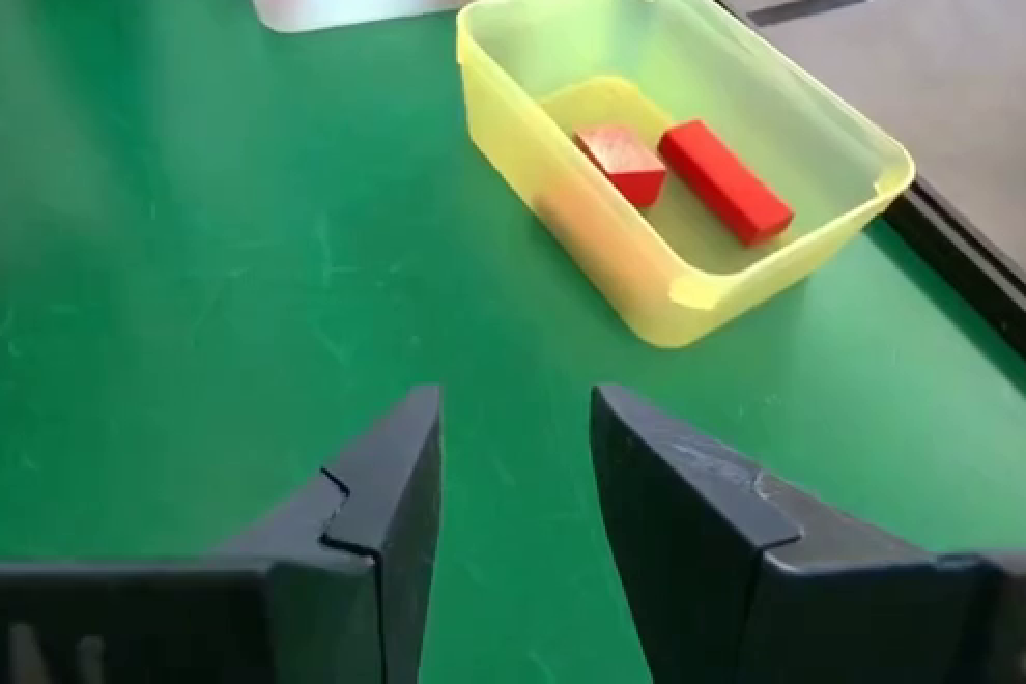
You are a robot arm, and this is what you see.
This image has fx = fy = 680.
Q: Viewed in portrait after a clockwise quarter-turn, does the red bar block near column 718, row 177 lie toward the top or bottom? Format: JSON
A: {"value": "bottom"}
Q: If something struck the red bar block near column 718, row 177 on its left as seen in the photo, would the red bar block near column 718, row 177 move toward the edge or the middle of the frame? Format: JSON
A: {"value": "the edge"}
